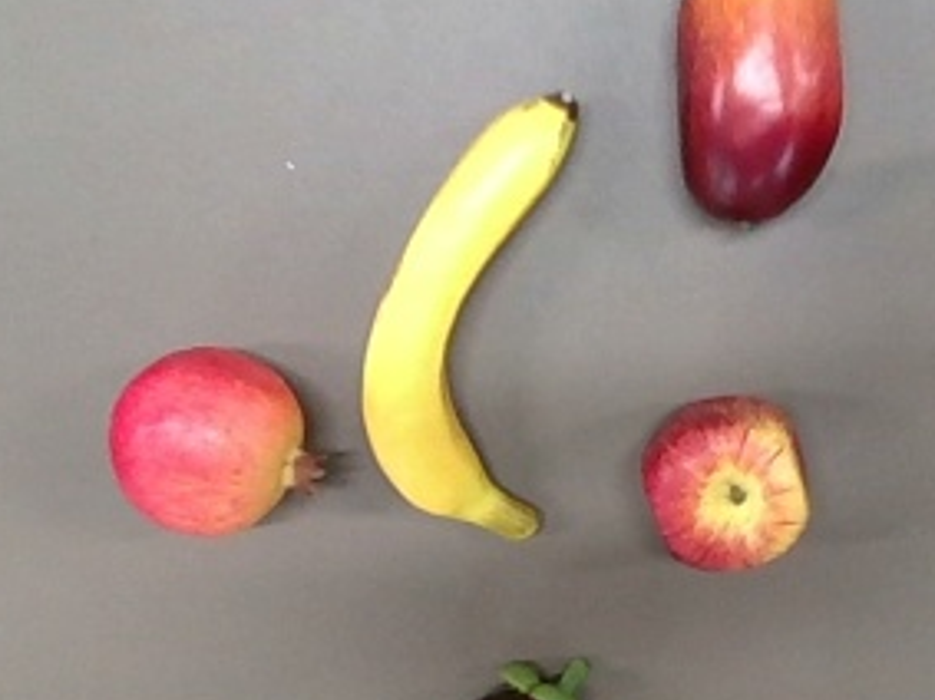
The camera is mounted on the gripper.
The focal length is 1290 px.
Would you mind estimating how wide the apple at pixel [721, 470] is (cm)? 6.1
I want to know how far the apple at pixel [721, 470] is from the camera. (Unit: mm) 504
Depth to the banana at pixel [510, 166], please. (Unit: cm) 51.0
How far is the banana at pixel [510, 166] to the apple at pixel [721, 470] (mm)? 146
